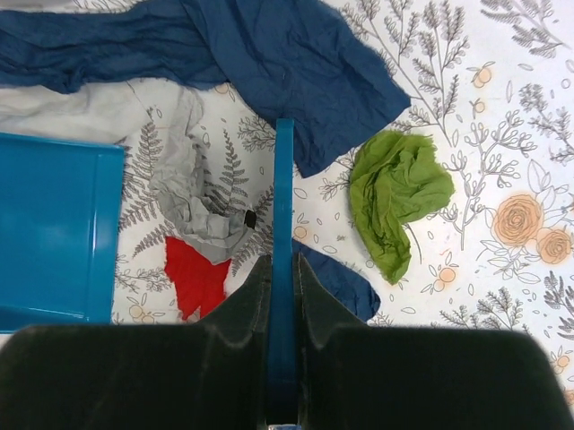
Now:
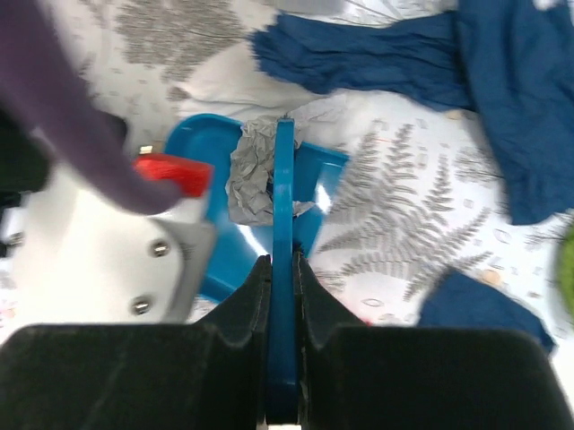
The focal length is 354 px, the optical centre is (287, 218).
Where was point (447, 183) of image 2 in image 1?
[234, 156]
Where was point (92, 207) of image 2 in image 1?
out of view
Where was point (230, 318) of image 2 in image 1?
on the gripper
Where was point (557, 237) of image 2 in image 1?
[343, 182]
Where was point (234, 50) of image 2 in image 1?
out of view
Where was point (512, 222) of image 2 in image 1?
[302, 178]
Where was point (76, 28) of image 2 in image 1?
out of view
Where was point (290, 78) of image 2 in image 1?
[21, 84]
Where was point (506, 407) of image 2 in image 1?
on the gripper
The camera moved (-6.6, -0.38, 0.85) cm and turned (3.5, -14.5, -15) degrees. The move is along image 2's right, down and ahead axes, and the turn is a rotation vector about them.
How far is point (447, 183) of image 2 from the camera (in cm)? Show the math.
In image 1: (234, 156)
Lens distortion: small
With the camera's turn undone = (234, 156) rotated by (-3.5, 14.5, 15) degrees = (338, 178)
Parallax in x = 338 − 447 = -109 px
Pixels from centre = 338 − 287 = 51 px
Depth = (focal length × move right − pixels from centre × move ahead) ÷ parallax = (354 × (-6.6) − 51 × 0.85) ÷ (-109) = (-2336.4 − 43.35) ÷ (-109) = -2379.75 ÷ (-109) = 21.8 cm
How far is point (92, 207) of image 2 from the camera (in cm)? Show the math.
In image 1: out of view, so can't triangulate
Estimated depth ≈ 9.8 cm
